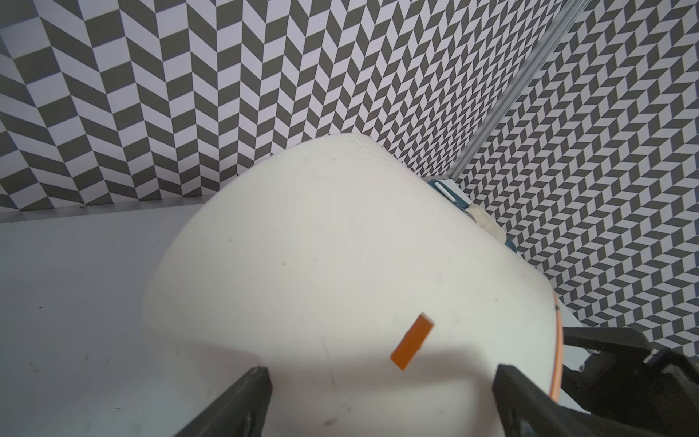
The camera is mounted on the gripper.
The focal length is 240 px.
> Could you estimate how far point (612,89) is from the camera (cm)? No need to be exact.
Maybe 55 centimetres.
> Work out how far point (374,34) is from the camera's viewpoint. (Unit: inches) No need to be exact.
It's about 15 inches away.
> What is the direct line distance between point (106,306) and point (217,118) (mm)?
Looks like 245 millimetres.
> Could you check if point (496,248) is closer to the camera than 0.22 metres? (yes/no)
yes
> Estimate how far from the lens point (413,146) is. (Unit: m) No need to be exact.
0.65 metres from the camera.
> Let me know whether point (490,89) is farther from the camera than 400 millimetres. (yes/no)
yes
